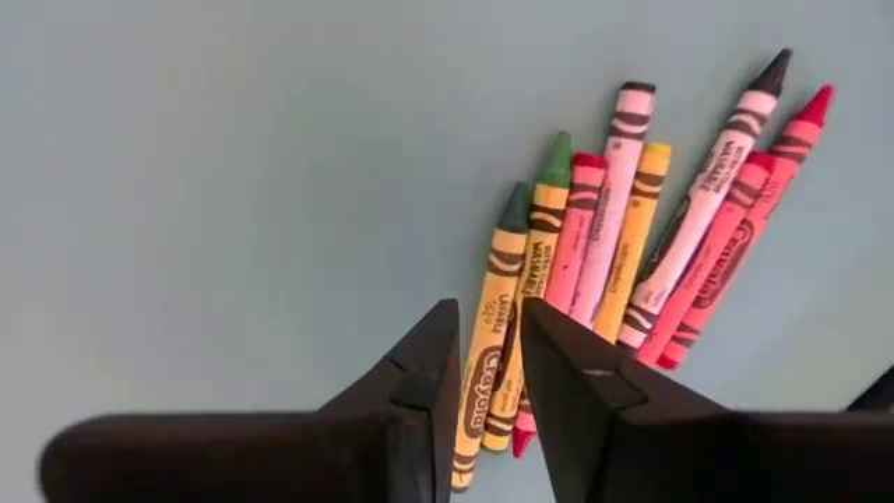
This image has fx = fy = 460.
If the robot visits the yellow-green crayon at x=510, y=235 first and then the yellow crayon at x=657, y=151, which way does it travel between them, left or right?
Answer:
Right
From the wrist camera's view, which side of the yellow crayon at x=657, y=151 faces away from the gripper: right or left?
Answer:
Right
If I rotate the picture 270 degrees clockwise, is the gripper above or below the red crayon at x=792, y=146?
Answer:
Below
Seen from the wrist camera, if a straight sideways move brings the gripper against the red crayon at x=792, y=146, which side of the red crayon at x=792, y=146, left or right, stays untouched?
Answer:
Right
